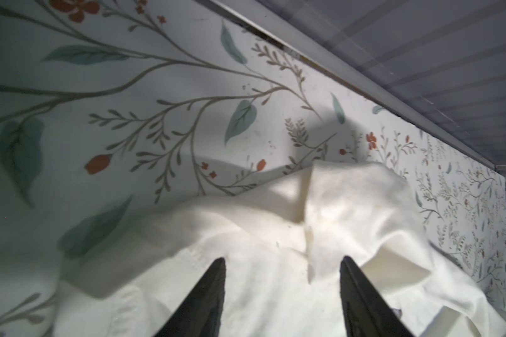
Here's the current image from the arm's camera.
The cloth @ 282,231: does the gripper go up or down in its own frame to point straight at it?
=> down
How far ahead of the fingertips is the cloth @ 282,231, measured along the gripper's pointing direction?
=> 41 mm
